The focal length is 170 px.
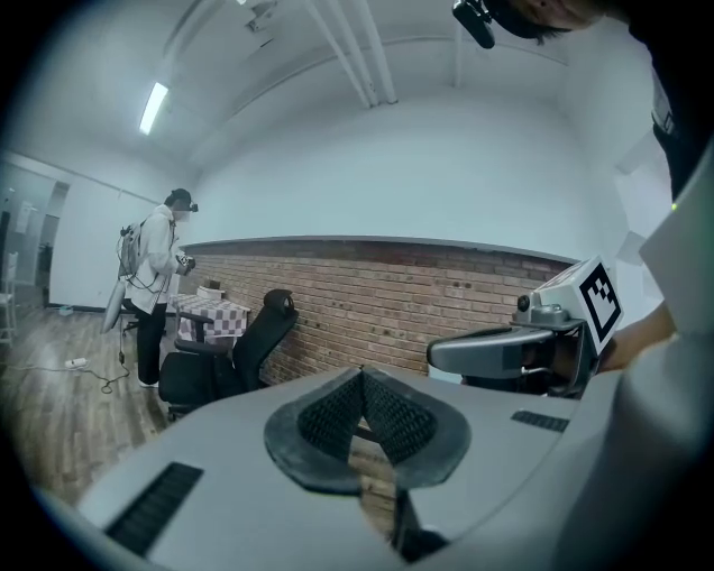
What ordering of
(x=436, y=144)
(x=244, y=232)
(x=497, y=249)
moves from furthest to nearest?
1. (x=244, y=232)
2. (x=436, y=144)
3. (x=497, y=249)

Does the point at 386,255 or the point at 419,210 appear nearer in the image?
the point at 419,210

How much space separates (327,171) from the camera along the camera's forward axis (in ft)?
3.92

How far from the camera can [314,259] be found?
1.30 meters

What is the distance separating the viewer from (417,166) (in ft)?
3.10

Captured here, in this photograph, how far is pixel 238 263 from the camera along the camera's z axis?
1672 millimetres

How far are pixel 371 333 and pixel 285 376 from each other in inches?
34.04

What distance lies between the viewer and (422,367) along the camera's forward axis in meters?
0.95

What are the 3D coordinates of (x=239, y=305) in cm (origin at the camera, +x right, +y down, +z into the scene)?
(-121.2, 21.2, 155.6)

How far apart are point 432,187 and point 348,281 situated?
0.82 meters

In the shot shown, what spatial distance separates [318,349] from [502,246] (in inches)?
53.66

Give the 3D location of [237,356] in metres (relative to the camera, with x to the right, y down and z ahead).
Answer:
(-0.838, 0.499, 1.006)

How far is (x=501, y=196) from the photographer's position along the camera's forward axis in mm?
748

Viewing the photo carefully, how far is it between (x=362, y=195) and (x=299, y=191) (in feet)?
1.93

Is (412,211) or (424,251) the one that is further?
(424,251)

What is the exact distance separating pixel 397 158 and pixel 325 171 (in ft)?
1.91

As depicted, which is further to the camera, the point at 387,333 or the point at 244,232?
the point at 244,232

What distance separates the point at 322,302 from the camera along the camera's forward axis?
1.24 m

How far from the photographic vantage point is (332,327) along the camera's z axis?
46.73 inches

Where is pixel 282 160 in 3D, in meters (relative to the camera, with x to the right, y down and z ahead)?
(-0.766, -1.274, 1.426)

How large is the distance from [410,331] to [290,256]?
111.8cm

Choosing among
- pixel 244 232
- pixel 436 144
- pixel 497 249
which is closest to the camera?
pixel 497 249

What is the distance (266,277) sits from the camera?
4.840ft
